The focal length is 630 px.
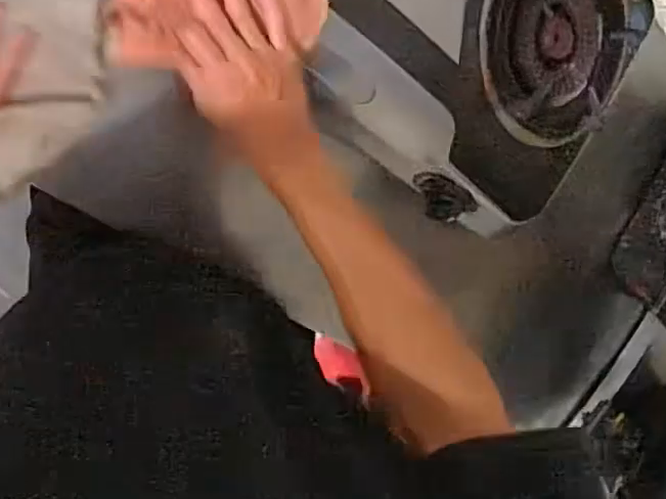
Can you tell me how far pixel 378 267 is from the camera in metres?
0.45

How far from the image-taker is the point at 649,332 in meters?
1.00

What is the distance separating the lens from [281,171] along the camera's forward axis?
1.586 ft

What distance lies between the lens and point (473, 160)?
2.056 ft

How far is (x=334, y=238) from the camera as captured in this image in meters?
0.48

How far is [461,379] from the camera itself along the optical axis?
0.40 m
